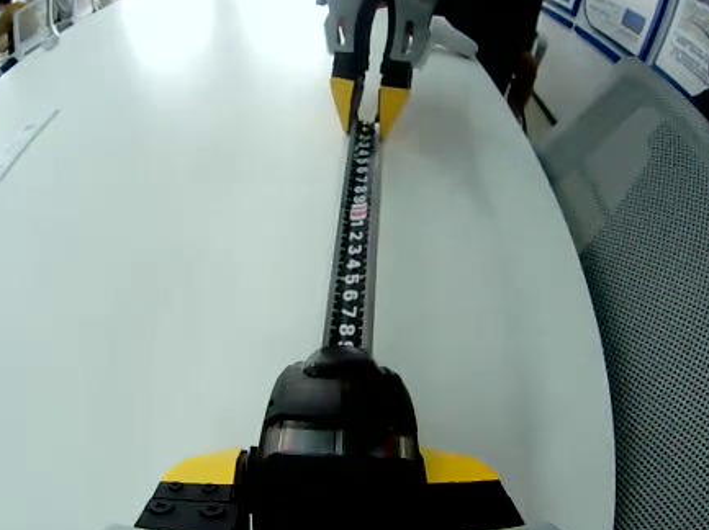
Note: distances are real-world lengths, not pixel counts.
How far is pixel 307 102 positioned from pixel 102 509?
36.8cm

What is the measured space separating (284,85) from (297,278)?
0.246 metres

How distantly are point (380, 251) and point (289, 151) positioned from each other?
121 millimetres

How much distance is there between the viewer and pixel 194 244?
0.702ft

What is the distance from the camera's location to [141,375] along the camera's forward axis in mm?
163

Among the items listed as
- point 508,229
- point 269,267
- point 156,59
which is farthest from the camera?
point 156,59

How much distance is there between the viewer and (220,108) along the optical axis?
0.309m

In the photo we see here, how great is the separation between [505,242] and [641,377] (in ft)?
0.489

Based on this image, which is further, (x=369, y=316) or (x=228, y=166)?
(x=228, y=166)

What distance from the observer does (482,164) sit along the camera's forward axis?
0.278 meters

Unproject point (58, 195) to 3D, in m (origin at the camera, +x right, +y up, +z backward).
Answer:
(-0.285, 0.072, -0.240)

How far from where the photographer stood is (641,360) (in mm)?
184

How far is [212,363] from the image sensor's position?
172 millimetres

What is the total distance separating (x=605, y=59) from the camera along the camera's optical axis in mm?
996

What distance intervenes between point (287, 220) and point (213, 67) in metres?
0.299

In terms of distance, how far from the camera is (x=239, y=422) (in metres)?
0.156

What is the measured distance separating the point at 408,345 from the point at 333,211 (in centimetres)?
10.5

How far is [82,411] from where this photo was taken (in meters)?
0.145

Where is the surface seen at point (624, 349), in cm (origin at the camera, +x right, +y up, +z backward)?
(20.8, -6.1, -20.1)

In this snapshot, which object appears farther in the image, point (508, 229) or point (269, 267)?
point (508, 229)

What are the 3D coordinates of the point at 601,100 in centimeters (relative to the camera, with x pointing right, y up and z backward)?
(23.1, 15.8, -23.8)

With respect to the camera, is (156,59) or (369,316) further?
(156,59)

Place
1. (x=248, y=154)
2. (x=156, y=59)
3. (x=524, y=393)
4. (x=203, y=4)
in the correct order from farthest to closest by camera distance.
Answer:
(x=203, y=4)
(x=156, y=59)
(x=248, y=154)
(x=524, y=393)
